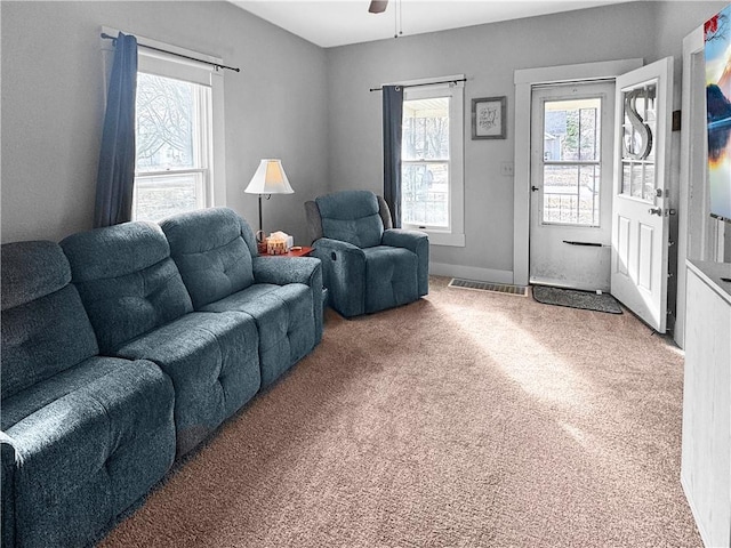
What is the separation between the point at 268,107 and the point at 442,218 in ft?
6.84

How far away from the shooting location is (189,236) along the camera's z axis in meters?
3.16

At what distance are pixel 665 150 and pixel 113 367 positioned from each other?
3.62 meters

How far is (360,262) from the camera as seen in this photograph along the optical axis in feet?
13.8

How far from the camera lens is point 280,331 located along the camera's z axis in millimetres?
2984

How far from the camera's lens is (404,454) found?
2303 mm

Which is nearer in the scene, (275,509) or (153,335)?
(275,509)

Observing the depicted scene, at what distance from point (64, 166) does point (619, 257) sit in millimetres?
4157

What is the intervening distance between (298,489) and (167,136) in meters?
2.67

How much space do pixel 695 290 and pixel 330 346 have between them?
2329mm

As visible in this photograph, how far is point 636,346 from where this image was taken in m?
3.57

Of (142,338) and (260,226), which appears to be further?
(260,226)

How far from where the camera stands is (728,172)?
2268 millimetres

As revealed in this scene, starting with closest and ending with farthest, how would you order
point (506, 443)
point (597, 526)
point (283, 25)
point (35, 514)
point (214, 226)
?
point (35, 514) → point (597, 526) → point (506, 443) → point (214, 226) → point (283, 25)

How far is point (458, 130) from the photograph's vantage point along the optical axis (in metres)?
5.30

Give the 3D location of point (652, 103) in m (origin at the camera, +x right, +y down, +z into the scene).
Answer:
(2.08, -1.24, 3.82)

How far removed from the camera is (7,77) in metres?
2.57

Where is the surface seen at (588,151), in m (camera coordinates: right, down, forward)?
(2.06, -1.13, 4.88)

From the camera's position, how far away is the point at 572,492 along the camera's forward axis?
2.02 m

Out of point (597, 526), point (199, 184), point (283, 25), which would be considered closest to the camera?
point (597, 526)

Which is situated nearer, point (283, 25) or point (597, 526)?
point (597, 526)

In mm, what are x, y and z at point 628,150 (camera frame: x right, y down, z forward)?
(2115, -995, 4246)

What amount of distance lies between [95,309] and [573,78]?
4.28 metres
